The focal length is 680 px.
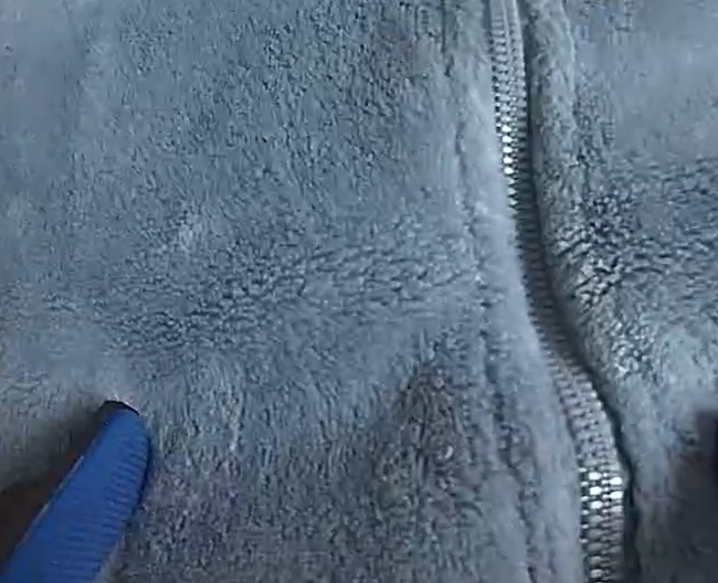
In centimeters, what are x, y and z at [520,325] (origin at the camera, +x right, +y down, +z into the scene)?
(2.5, 0.6, 10.5)

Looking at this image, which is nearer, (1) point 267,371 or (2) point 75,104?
(1) point 267,371

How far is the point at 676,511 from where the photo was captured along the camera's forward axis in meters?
0.09

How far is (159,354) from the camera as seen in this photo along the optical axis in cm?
10.9

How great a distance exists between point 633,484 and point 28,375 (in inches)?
3.91

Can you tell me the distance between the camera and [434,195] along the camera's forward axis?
4.73 inches

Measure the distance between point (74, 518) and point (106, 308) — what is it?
0.04m

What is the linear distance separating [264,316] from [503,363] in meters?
0.04

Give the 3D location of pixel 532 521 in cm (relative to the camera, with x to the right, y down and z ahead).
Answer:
(2.3, 3.1, 8.5)

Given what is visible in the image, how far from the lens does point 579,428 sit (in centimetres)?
9.3

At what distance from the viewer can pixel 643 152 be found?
11.8cm

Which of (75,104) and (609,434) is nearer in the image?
(609,434)

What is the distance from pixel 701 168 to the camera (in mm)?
115

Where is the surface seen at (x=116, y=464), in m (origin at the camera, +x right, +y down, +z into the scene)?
(-0.037, 0.026, 0.096)

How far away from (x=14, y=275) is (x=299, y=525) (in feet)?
0.24

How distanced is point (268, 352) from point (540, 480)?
4.6 cm

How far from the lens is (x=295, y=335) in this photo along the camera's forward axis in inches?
4.28

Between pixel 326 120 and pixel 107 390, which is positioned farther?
pixel 326 120

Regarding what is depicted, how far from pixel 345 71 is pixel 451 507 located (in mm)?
90

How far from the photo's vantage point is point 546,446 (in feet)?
0.30

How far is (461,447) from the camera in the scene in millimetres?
93
